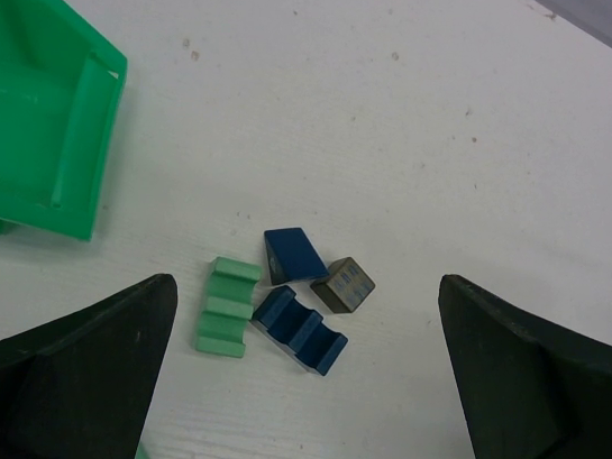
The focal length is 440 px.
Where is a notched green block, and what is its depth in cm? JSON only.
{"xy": [226, 313], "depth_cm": 27.3}
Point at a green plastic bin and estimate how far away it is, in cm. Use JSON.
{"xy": [42, 77], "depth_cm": 27.9}
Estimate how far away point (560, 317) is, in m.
0.431
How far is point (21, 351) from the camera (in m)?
0.082
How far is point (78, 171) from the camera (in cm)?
24.5
